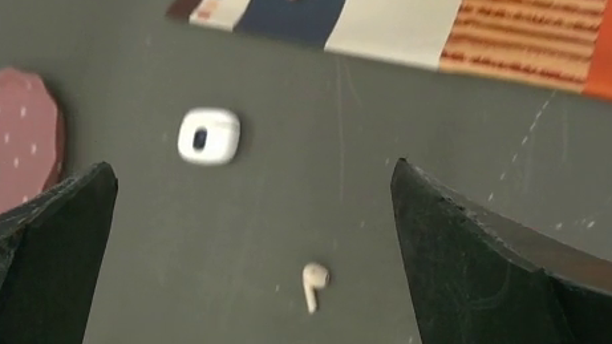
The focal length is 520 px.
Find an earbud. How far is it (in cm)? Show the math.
Location: (315, 275)
Opposite edges: (315, 263), (315, 311)
Apparent size = 311 - 263 = 48 px
Actual size ≈ 3.3 cm
Depth = focal length × actual size / apparent size = 520 × 3.3 / 48 = 35.8 cm
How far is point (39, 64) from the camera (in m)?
0.576
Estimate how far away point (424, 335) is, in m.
0.120
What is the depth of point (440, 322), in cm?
11.0
